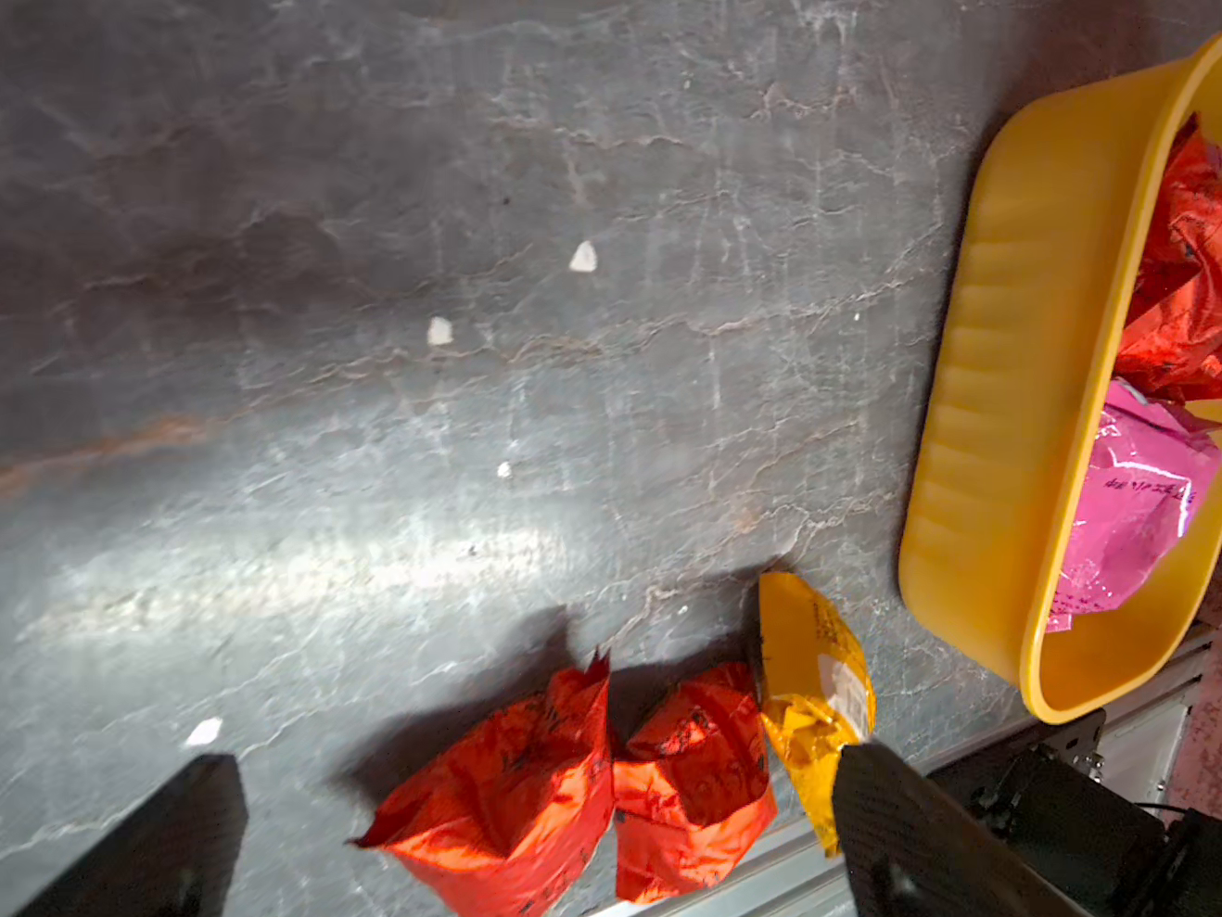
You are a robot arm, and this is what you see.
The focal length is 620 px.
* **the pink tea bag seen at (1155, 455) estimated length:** 0.079 m.
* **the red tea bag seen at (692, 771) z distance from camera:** 0.210 m.
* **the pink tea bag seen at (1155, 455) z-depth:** 0.215 m.
